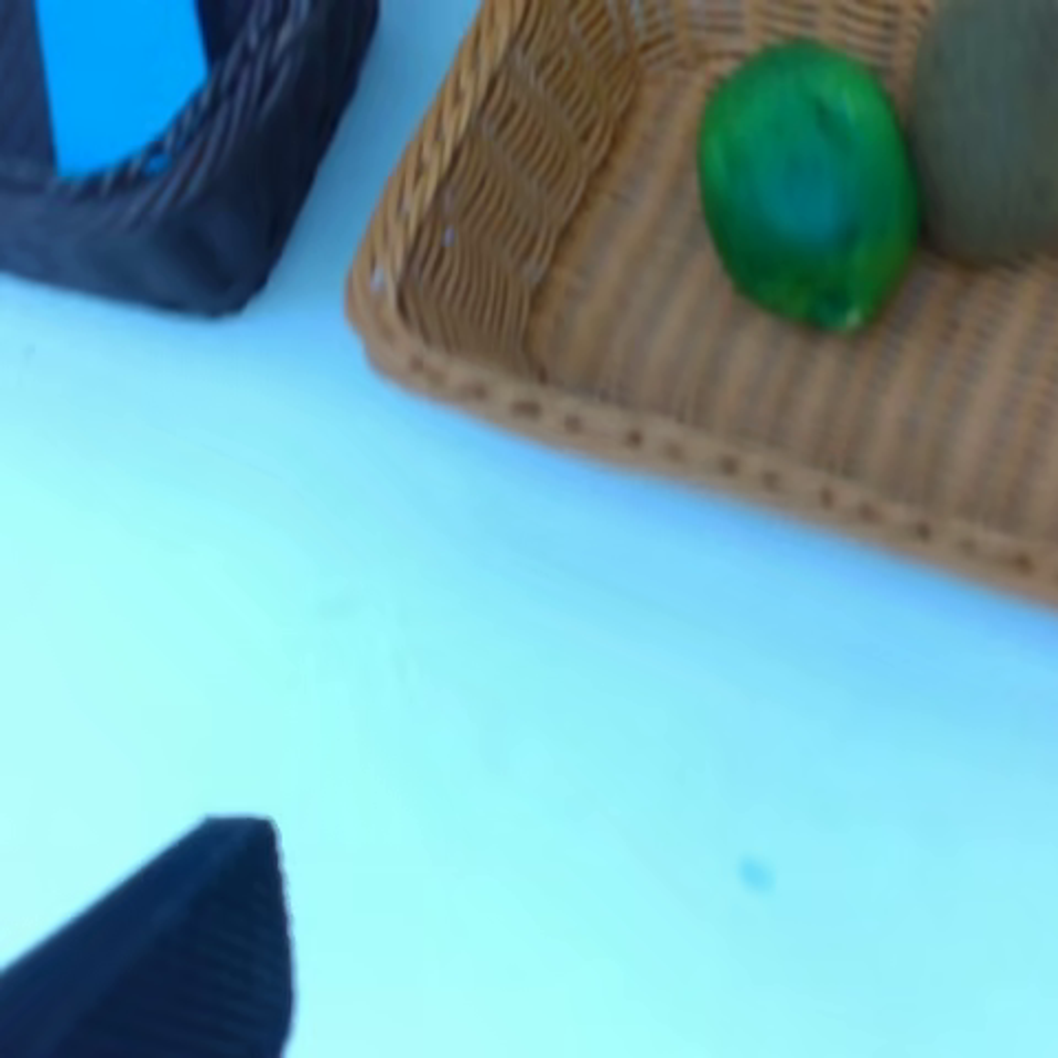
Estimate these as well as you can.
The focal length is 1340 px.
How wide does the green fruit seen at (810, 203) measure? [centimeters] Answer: It's about 6.3 cm across.
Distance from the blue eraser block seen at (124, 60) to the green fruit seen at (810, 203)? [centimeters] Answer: Somewhere around 22.1 cm.
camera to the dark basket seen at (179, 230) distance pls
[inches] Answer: 14.9 in, roughly.
